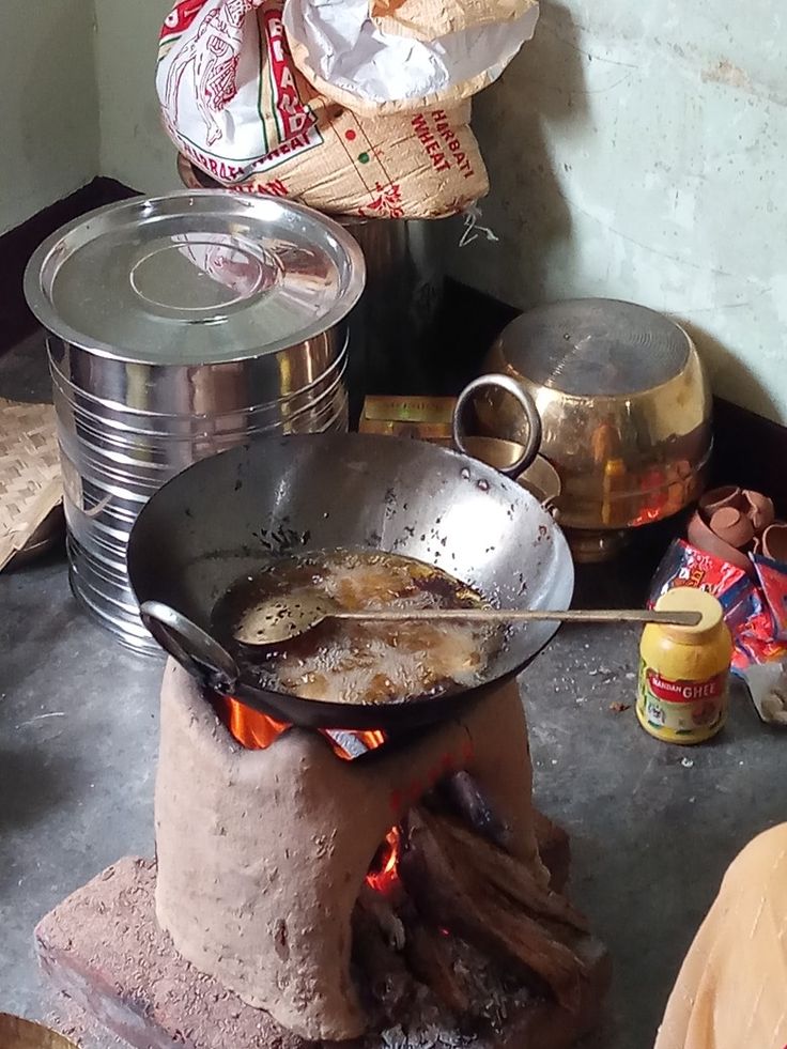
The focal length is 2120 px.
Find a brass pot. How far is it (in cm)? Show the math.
Location: (607, 413)
Opposite edges: (554, 304), (659, 520)
Size in the image = √((659 − 554)² + (520 − 304)²) = 240 px
Real size ≈ 28.4 cm
Depth = focal length × real size / size in the image = 2120 × 28.4 / 240 = 250.9 cm
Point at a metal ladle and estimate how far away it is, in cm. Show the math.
Location: (321, 610)
Opposite edges: (241, 622), (699, 613)
Size in the image = √((699 − 241)² + (622 − 613)²) = 458 px
Real size ≈ 40.1 cm
Depth = focal length × real size / size in the image = 2120 × 40.1 / 458 = 185.6 cm
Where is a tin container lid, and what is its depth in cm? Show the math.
Location: (195, 279)
Opposite edges: (25, 286), (365, 270)
Size in the image = √((365 − 25)² + (286 − 270)²) = 340 px
Real size ≈ 38.7 cm
Depth = focal length × real size / size in the image = 2120 × 38.7 / 340 = 241.3 cm
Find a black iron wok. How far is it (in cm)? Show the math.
Location: (346, 517)
Opposite edges: (128, 552), (568, 549)
Size in the image = √((568 − 128)² + (552 − 549)²) = 440 px
Real size ≈ 40.4 cm
Depth = focal length × real size / size in the image = 2120 × 40.4 / 440 = 194.7 cm
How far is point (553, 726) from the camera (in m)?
2.385
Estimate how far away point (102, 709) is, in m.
2.401
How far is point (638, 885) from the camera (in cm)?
221.1
